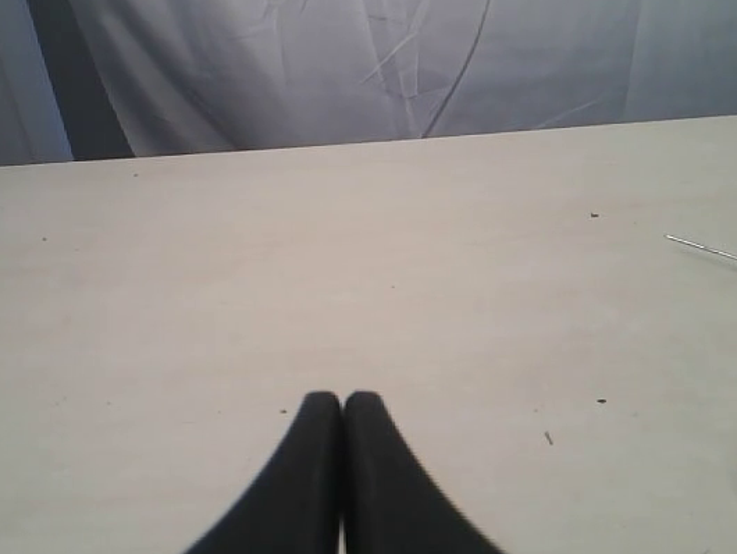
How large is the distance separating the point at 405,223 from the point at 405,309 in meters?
0.12

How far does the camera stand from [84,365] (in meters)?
0.41

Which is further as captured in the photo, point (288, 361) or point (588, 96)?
point (588, 96)

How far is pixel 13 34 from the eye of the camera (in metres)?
0.93

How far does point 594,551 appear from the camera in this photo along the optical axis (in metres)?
0.30

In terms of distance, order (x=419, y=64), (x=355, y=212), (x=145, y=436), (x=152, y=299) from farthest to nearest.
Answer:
(x=419, y=64)
(x=355, y=212)
(x=152, y=299)
(x=145, y=436)

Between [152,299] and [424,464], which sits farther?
[152,299]

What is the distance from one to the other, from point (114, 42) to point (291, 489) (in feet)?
2.92

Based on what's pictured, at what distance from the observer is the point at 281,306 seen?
456 millimetres

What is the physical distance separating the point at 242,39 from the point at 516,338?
54.4 cm

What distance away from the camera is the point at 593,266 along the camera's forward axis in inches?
18.95

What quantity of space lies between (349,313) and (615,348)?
16.1 cm

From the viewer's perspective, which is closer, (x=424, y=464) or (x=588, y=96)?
(x=424, y=464)

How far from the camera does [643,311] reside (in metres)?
0.44

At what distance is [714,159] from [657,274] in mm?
212

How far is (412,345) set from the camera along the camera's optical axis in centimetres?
41.6

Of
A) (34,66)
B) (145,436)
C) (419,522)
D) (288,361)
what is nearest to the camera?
(419,522)

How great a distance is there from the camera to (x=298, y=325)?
43.8 centimetres

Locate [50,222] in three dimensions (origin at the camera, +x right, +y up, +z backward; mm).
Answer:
(-271, 47, -573)

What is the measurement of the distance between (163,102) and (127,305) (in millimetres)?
512

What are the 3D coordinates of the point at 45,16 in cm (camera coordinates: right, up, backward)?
(-43.0, 34.7, -89.0)

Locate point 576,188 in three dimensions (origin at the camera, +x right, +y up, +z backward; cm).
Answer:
(17.4, 7.4, -58.3)

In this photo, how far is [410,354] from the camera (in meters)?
0.41
